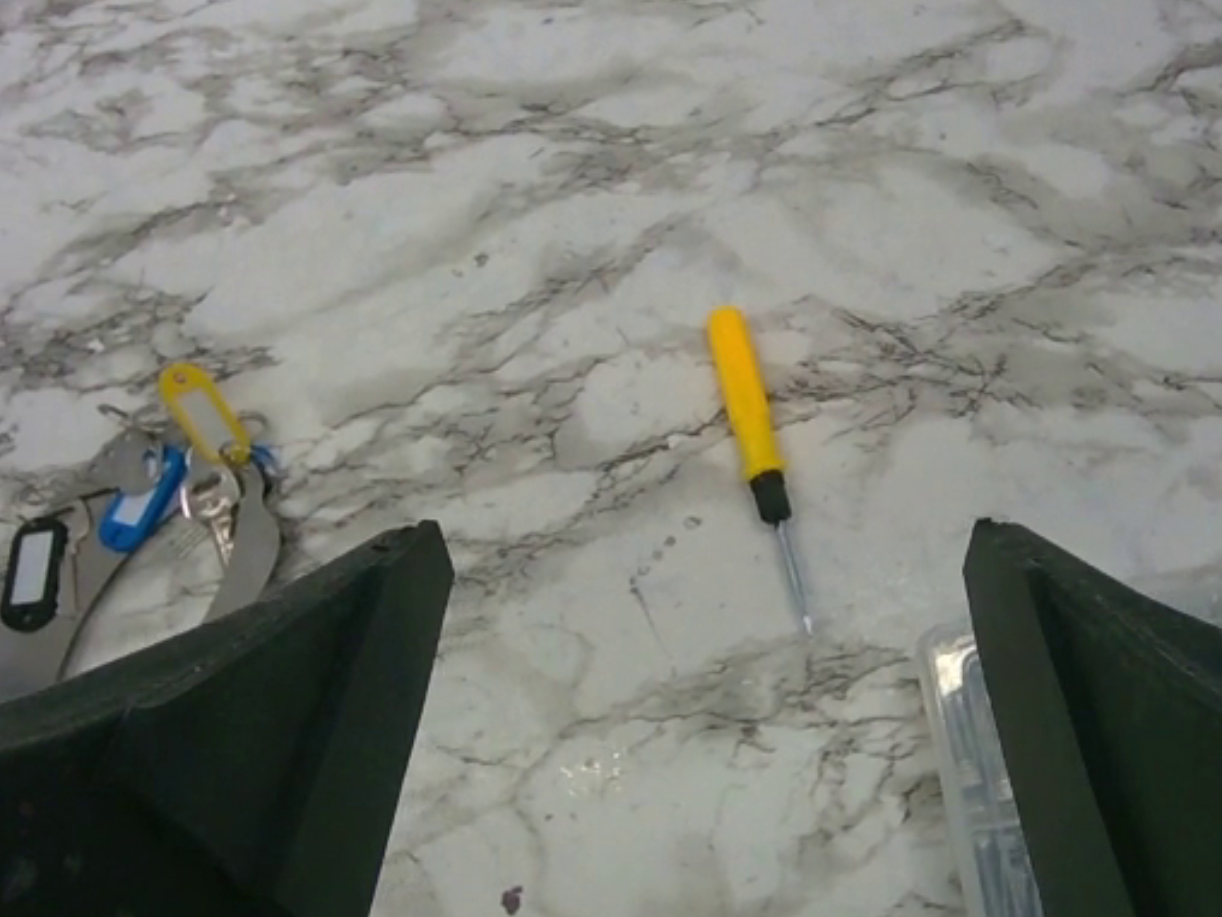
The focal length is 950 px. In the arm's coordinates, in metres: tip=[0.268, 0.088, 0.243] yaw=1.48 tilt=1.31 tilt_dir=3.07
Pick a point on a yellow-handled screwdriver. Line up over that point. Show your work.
Yellow-handled screwdriver: pixel (734, 355)
Spot straight below the gripper: (768, 738)
Offset right in the picture ≈ -0.010 m
Offset up in the picture ≈ 0.154 m
Picture right, in the arm's axes = (cos(yaw), sin(yaw)) = (cos(1.48), sin(1.48)) = (0.091, 0.996)
Picture up, in the arm's axes = (-sin(yaw), cos(yaw)) = (-0.996, 0.091)
Move = offset right · picture right + offset up · picture up = -0.010 · (0.091, 0.996) + 0.154 · (-0.996, 0.091) = (-0.154, 0.004) m
Target = tip + move = (0.268, 0.088) + (-0.154, 0.004) = (0.114, 0.092) m
Length of the move = √((-0.154)² + 0.004²) = 0.154 m
Lined up before moving (within 0.02 m)? 0.154 ≥ 0.02, so no
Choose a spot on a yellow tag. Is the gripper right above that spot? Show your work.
Yellow tag: pixel (188, 391)
Spot straight below the gripper: (768, 738)
Offset right in the picture ≈ -0.236 m
Offset up in the picture ≈ 0.135 m
Picture right, in the arm's axes = (cos(yaw), sin(yaw)) = (cos(1.48), sin(1.48)) = (0.091, 0.996)
Picture up, in the arm's axes = (-sin(yaw), cos(yaw)) = (-0.996, 0.091)
Move = offset right · picture right + offset up · picture up = -0.236 · (0.091, 0.996) + 0.135 · (-0.996, 0.091) = (-0.156, -0.223) m
Target = tip + move = (0.268, 0.088) + (-0.156, -0.223) = (0.112, -0.135) m
Length of the move = √((-0.156)² + (-0.223)²) = 0.272 m
Lined up (within 0.02 m)? 0.272 ≥ 0.02, so no
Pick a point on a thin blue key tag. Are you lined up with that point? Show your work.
Thin blue key tag: pixel (135, 516)
Spot straight below the gripper: (768, 738)
Offset right in the picture ≈ -0.267 m
Offset up in the picture ≈ 0.091 m
Picture right, in the arm's axes = (cos(yaw), sin(yaw)) = (cos(1.48), sin(1.48)) = (0.091, 0.996)
Picture up, in the arm's axes = (-sin(yaw), cos(yaw)) = (-0.996, 0.091)
Move = offset right · picture right + offset up · picture up = -0.267 · (0.091, 0.996) + 0.091 · (-0.996, 0.091) = (-0.115, -0.258) m
Target = tip + move = (0.268, 0.088) + (-0.115, -0.258) = (0.153, -0.170) m
Length of the move = √((-0.115)² + (-0.258)²) = 0.282 m
Lined up (within 0.02 m)? 0.282 ≥ 0.02, so no
